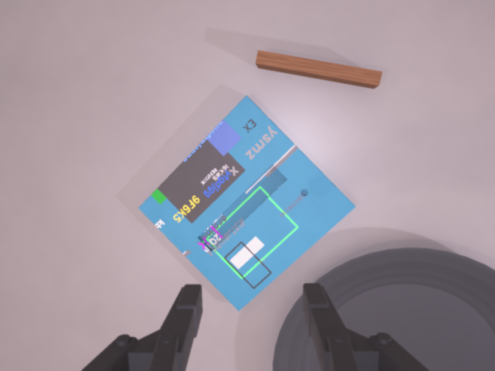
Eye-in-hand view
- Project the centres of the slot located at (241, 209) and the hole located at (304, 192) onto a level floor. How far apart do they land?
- 0.057 m
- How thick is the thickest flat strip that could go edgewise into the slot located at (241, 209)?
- 0.018 m
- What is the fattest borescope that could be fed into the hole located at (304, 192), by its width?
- 0.006 m
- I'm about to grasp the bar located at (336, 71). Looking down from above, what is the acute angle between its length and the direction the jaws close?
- 12 degrees
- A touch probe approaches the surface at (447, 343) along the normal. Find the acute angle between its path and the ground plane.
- 90 degrees
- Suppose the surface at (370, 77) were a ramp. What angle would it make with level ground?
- 0 degrees
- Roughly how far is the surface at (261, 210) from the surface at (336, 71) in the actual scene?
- 0.128 m
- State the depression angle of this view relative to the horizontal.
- 79 degrees
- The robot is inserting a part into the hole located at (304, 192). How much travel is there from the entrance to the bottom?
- 0.004 m
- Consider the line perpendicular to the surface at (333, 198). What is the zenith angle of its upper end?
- 0 degrees
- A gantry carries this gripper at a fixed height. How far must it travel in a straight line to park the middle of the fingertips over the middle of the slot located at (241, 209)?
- 0.032 m
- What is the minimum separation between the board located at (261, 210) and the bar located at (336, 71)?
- 0.025 m
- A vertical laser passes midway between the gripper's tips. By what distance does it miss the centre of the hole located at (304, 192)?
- 0.038 m
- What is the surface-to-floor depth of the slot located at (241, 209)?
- 0.006 m
